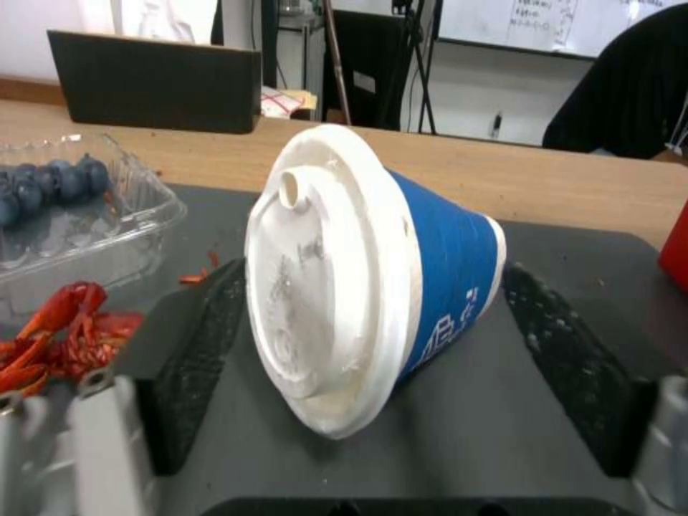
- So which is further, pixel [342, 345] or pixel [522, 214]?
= pixel [522, 214]
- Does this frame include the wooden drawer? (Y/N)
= N
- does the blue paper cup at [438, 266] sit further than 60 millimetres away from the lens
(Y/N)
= Y
